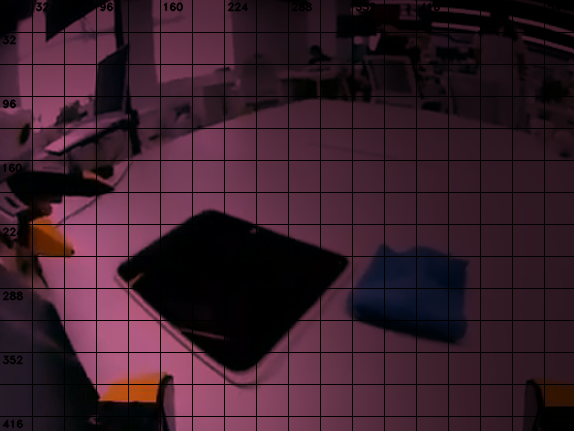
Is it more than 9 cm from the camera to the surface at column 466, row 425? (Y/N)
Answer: Y
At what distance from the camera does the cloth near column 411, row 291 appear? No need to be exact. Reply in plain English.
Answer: Close to 22 cm.
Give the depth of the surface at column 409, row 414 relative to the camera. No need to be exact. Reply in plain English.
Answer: Estimated at 15 cm.
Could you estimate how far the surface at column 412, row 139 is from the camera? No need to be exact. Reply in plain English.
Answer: Around 67 cm.
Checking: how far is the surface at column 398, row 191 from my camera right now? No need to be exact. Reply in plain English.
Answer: 42 cm.
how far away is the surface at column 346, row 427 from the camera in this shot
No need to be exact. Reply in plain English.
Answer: 15 cm or so.
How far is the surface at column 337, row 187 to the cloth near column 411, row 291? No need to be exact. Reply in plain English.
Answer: I'd say 25 cm.
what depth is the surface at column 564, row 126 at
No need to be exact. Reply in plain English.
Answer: That's 175 cm.
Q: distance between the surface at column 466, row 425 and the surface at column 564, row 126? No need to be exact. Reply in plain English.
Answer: Around 293 cm, point to point.
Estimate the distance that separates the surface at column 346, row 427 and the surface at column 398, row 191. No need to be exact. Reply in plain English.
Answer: roughly 34 cm
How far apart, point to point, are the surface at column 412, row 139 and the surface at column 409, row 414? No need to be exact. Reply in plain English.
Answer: Just about 65 cm.
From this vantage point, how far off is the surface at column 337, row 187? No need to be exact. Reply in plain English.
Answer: It's about 45 cm away.
